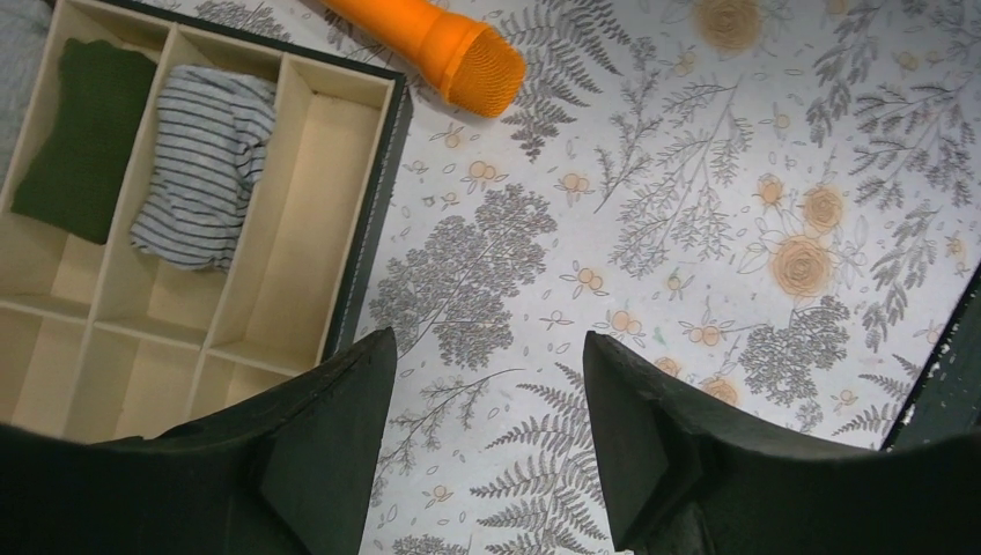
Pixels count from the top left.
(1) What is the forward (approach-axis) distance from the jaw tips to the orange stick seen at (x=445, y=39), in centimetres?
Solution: 19.3 centimetres along the approach axis.
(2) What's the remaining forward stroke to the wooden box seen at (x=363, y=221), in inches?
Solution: 4.4 inches from the fingertips.
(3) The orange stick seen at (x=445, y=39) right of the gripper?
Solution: nope
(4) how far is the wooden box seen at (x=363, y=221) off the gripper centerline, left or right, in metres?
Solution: 0.066 metres to the left, more or less.
